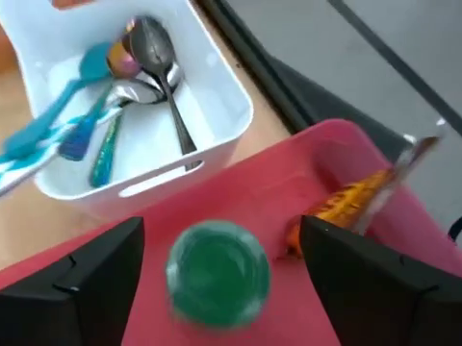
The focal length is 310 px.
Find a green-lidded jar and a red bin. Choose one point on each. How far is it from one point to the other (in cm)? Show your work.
Green-lidded jar: pixel (218, 269), depth ≈ 12.8 cm
Red bin: pixel (344, 164), depth ≈ 22.5 cm
Offset in the image plane ≈ 11.0 cm
Depth offset = 22.5 − 12.8 = 9.7 cm
Straight-line distance = √(offset in the image plane² + depth offset²) = √(11.0² + 9.7²) = 14.7 cm
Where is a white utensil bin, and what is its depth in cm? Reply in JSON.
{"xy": [218, 96], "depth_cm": 24.0}
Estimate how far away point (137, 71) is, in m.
0.284
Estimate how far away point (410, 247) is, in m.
0.205
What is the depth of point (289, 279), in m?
0.231
